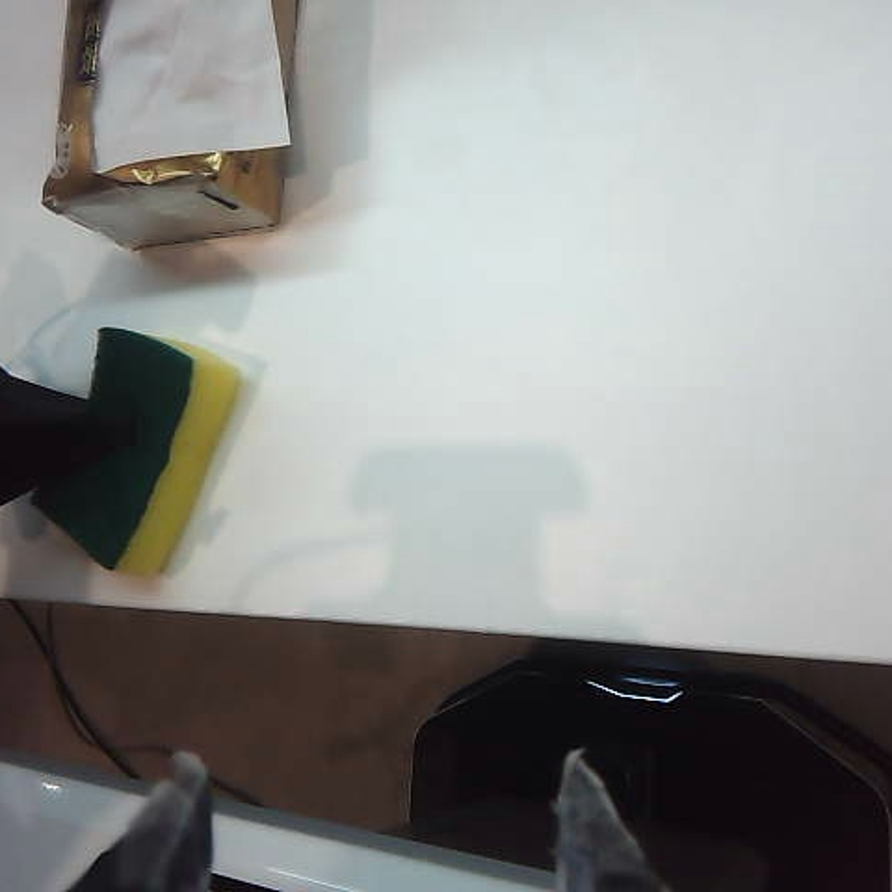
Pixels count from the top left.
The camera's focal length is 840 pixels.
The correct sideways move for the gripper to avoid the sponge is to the right.
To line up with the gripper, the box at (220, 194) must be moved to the right in this image.
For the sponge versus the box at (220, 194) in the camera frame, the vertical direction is down.
